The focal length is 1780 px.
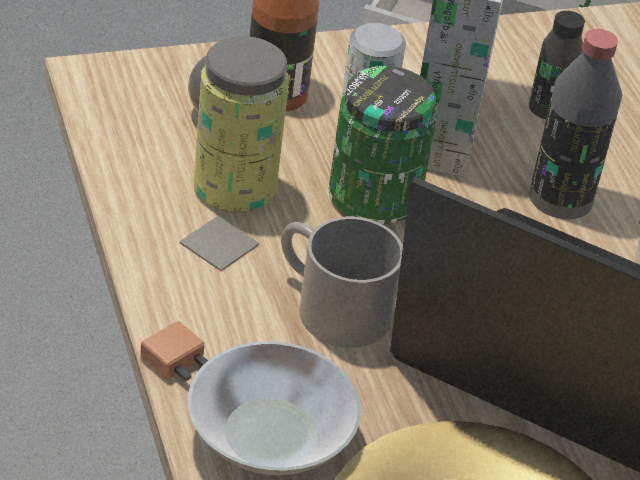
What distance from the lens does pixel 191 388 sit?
1.444 metres

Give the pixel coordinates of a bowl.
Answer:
(274,407)

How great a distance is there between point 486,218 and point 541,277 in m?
0.064

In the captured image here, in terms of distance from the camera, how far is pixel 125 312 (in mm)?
1557

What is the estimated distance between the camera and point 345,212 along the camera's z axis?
1674mm

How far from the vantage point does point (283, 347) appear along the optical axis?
1492 mm

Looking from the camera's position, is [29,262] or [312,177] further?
[29,262]

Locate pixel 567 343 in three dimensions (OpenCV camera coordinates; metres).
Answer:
(0.196, 0.082, 1.417)

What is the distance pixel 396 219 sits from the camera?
65.78 inches

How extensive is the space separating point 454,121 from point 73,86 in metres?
0.386

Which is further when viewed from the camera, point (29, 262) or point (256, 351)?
point (29, 262)

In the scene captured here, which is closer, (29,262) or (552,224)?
(552,224)

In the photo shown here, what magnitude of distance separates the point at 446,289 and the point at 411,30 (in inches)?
21.20

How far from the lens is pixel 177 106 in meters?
1.778

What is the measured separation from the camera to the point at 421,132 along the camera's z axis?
161.2cm

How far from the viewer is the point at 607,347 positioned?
1.396m

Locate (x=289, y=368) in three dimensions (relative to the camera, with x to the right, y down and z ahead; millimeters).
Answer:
(-26, 108, 1495)

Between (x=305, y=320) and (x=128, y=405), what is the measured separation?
1.105 meters
